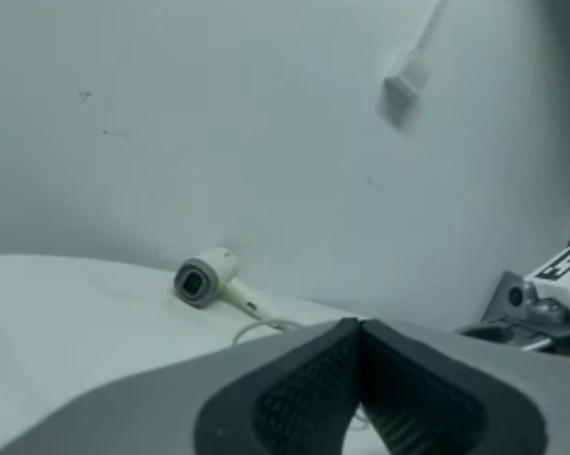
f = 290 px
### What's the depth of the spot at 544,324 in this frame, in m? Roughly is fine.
0.17 m

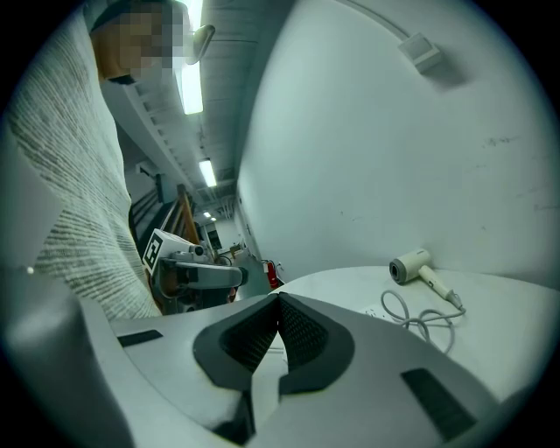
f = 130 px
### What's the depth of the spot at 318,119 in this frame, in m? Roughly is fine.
0.50 m

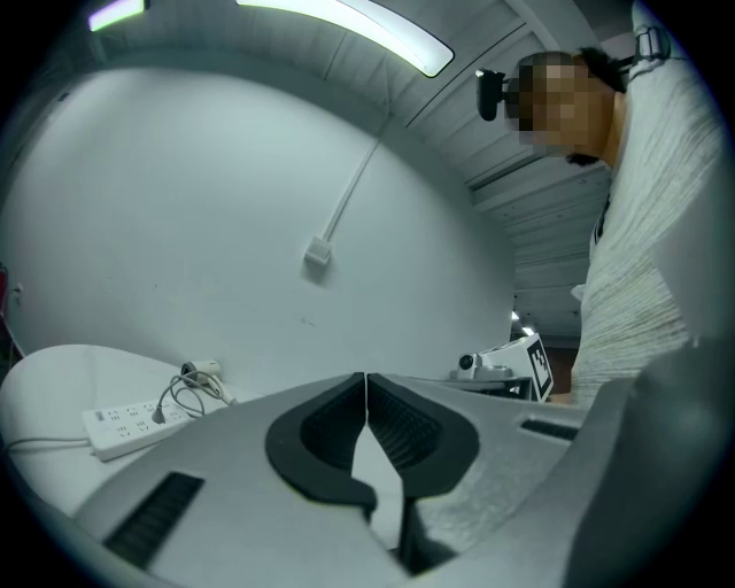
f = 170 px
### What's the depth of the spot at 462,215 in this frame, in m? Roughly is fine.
1.24 m

